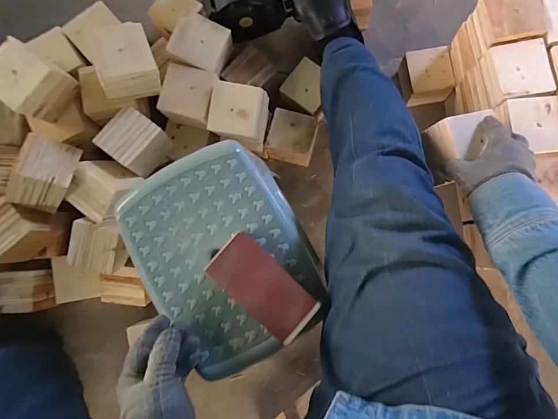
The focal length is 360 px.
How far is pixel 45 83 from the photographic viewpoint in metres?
0.676

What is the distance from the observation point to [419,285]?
1.316 ft

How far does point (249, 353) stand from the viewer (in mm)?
507

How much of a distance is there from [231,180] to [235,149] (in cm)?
5.0

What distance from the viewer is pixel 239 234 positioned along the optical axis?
1.620 feet

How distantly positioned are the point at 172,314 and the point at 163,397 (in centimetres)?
13.4

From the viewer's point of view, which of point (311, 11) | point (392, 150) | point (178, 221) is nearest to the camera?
point (392, 150)

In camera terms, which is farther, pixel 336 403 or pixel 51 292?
pixel 51 292

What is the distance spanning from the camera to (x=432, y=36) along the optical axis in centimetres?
85.2

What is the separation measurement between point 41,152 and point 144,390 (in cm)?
51.3

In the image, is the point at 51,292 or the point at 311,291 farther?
the point at 51,292

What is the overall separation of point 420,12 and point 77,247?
914 millimetres

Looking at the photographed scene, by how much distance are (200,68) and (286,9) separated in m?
0.229

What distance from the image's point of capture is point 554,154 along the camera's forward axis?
552mm

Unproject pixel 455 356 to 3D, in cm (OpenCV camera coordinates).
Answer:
(18.7, 15.6, 36.9)

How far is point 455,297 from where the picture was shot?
1.308 feet

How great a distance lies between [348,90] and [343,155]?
0.152 meters

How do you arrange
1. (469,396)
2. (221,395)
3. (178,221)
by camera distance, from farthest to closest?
(221,395), (178,221), (469,396)

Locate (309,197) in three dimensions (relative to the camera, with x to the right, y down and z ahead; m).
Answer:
(0.069, -0.027, 0.817)

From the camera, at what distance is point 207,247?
20.95 inches

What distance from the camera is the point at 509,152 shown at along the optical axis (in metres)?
0.448

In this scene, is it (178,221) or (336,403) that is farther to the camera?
(178,221)

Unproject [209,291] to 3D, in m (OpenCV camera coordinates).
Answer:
(-0.097, 0.116, 0.526)
